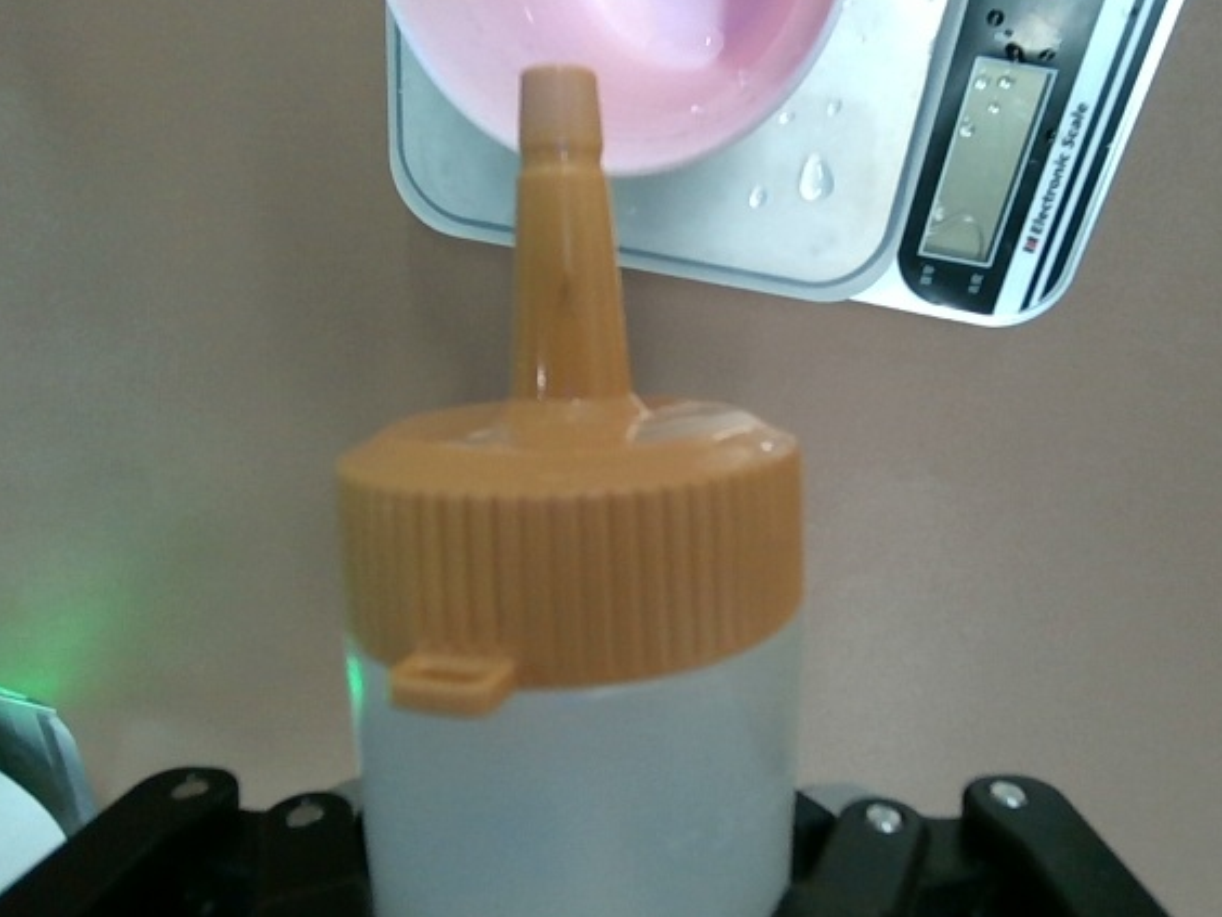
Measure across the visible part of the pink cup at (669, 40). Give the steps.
Actual size ≈ 6.7 cm
Opposite edges: (406, 40), (822, 40)
Size in pixels = 822 - 406 = 416 px
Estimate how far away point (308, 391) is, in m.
0.324
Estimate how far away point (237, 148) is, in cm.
28.0
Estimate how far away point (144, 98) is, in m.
0.276
